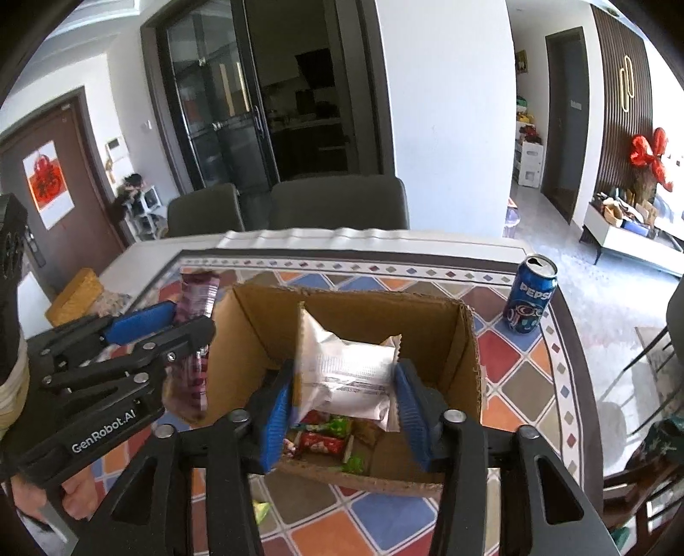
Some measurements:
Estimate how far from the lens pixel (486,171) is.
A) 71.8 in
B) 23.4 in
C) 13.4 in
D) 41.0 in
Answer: D) 41.0 in
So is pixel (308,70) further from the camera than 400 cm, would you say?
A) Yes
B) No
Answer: B) No
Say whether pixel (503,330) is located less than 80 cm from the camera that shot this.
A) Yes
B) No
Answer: A) Yes
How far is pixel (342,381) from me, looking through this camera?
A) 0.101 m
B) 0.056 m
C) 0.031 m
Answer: A) 0.101 m
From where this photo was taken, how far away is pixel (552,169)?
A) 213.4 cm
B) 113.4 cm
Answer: A) 213.4 cm
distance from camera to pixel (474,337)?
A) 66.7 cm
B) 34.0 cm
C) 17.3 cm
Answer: C) 17.3 cm
